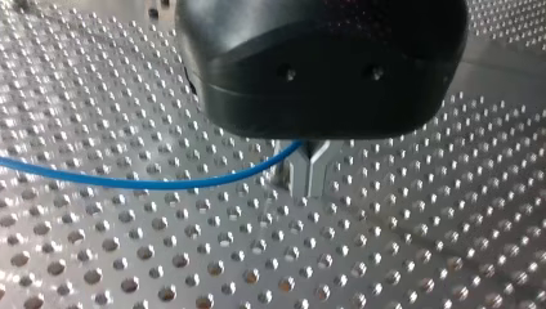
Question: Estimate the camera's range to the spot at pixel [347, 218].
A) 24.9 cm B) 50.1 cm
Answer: A

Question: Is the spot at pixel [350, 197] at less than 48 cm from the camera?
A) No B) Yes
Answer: B

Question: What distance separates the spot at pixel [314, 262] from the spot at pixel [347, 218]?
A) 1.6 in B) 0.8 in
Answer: A

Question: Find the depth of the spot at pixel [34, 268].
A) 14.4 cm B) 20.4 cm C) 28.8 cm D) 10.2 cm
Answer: B

